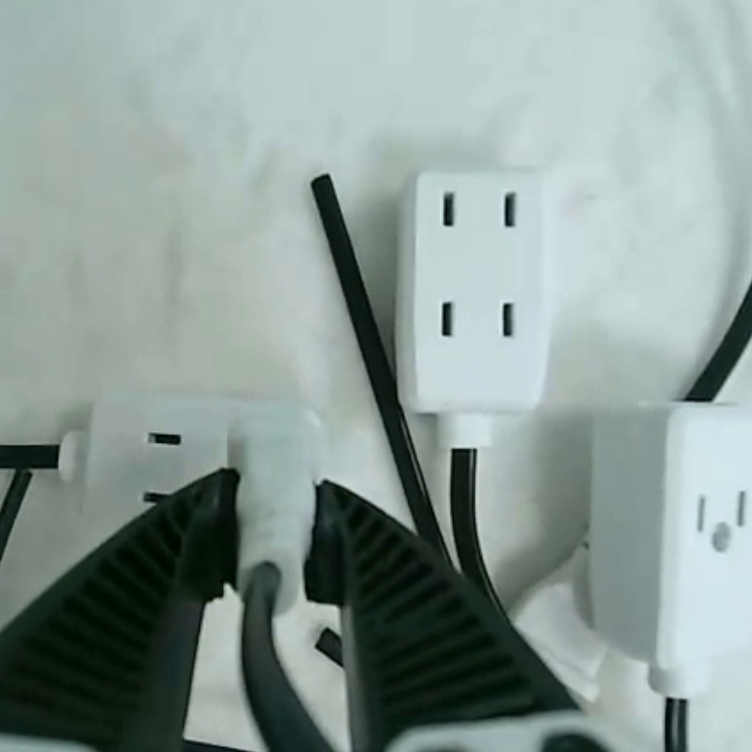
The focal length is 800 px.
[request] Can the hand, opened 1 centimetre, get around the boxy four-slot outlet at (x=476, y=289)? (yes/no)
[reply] No.
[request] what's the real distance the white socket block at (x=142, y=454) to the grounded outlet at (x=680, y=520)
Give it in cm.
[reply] 11.3 centimetres.
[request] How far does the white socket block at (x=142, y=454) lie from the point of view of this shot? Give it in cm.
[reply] 18.7 centimetres.
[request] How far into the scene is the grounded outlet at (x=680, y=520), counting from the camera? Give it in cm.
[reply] 14.8 centimetres.
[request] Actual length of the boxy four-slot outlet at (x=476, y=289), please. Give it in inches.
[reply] 1.9 inches.
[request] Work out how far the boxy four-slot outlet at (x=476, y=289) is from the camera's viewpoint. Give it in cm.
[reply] 16.1 centimetres.
